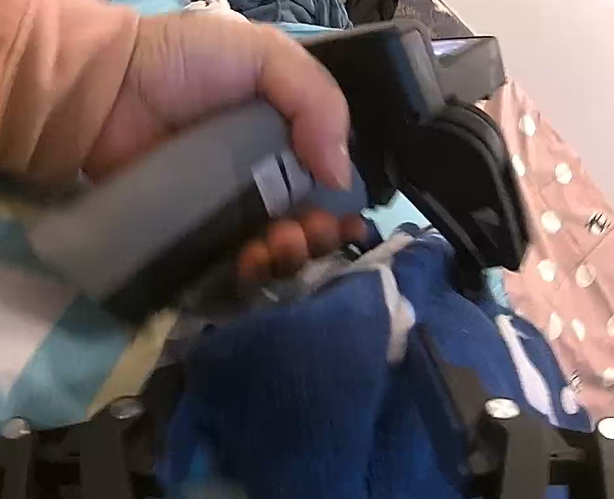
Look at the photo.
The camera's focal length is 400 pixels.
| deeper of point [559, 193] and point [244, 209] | Point [559, 193]. |
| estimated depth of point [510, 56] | 1.219 m. |
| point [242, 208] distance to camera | 0.097 m. |
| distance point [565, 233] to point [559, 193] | 0.131 m. |
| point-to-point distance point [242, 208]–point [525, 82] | 1.491 m. |
